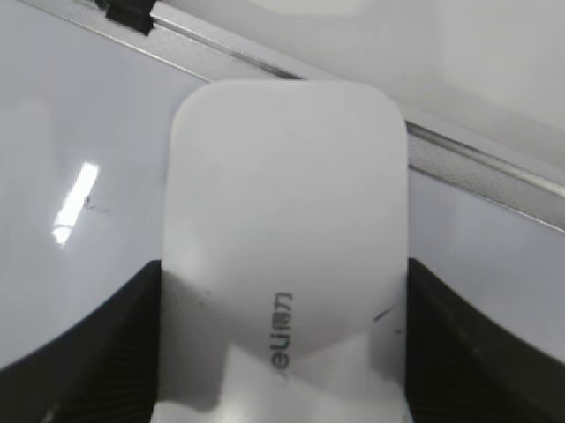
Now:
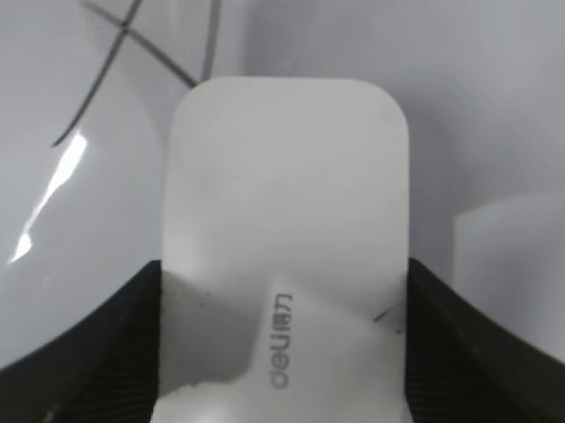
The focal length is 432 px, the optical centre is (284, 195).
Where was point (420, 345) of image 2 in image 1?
on the gripper
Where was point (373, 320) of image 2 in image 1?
moved
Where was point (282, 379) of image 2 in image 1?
moved
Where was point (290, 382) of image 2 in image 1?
moved
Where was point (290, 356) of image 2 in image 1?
moved
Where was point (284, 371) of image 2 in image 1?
moved
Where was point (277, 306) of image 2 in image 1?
moved
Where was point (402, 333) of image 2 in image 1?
moved
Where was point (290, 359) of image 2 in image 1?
moved
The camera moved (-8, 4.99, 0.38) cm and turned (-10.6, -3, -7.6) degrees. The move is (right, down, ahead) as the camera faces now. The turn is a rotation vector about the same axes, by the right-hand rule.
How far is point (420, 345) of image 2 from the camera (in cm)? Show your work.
In image 1: it moves with the camera, so can't triangulate
Depth by eye ≈ 9.6 cm
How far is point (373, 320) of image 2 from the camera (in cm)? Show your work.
In image 1: it moved, so can't triangulate
Depth by eye ≈ 10.6 cm
